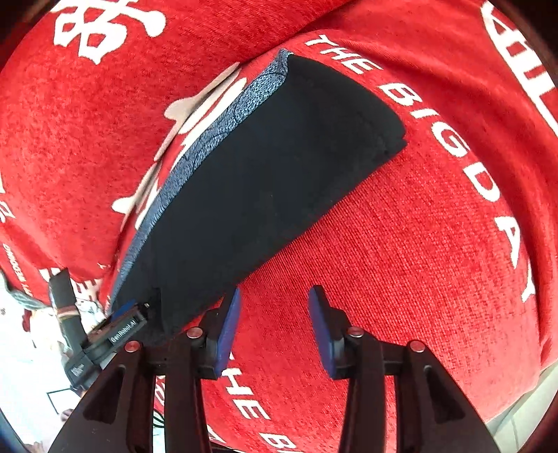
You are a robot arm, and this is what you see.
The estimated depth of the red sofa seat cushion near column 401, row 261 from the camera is 110 mm.
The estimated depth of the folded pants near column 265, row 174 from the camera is 156 mm.
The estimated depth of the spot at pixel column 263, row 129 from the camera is 157 mm.
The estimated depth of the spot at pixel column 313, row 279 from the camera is 139 mm.
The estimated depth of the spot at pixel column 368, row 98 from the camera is 110 mm.
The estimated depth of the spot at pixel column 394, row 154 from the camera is 111 mm.
